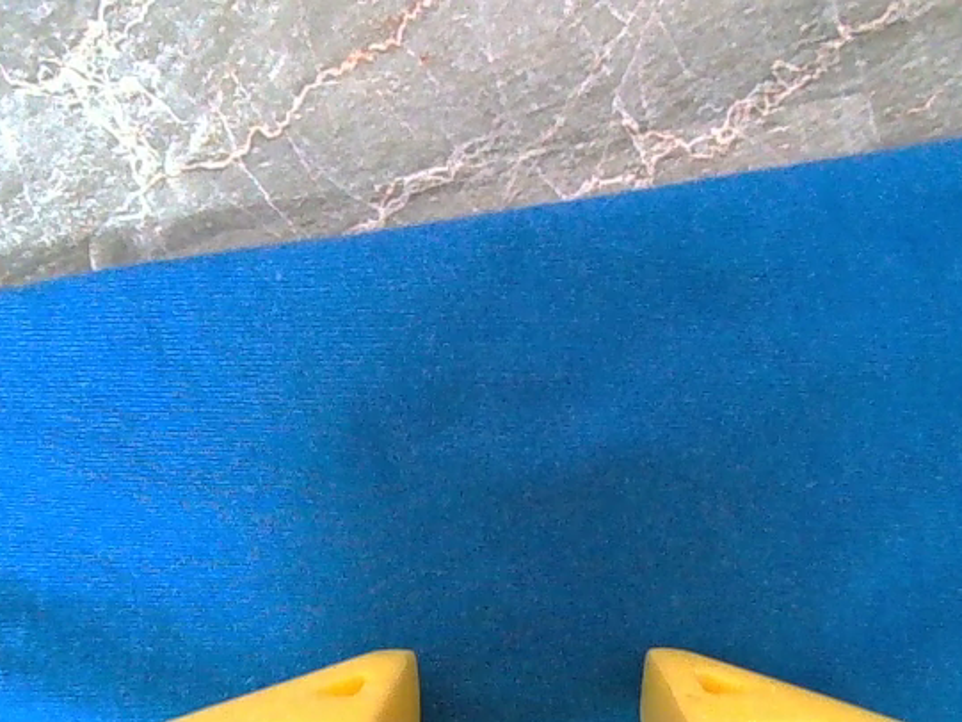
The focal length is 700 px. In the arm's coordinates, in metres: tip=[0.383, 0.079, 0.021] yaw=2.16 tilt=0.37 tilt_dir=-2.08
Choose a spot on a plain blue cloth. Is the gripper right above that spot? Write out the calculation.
Plain blue cloth: pixel (760, 422)
Where the gripper would land: (533, 676)
Offset right in the image ≈ 0.028 m
Offset up in the image ≈ 0.035 m
Image right, in the arm's axes = (cos(yaw), sin(yaw)) = (cos(2.16), sin(2.16)) = (-0.556, 0.831)
Image up, in the arm's axes = (-sin(yaw), cos(yaw)) = (-0.831, -0.556)
Move = offset right × image right + offset up × image up = 0.028 × (-0.556, 0.831) + 0.035 × (-0.831, -0.556) = (-0.045, 0.004) m
Target = tip + move = (0.383, 0.079) + (-0.045, 0.004) = (0.338, 0.083) m
Distance to move = √((-0.045)² + 0.004²) = 0.045 m
Lined up (within 0.02 m)? 0.045 ≥ 0.02, so no
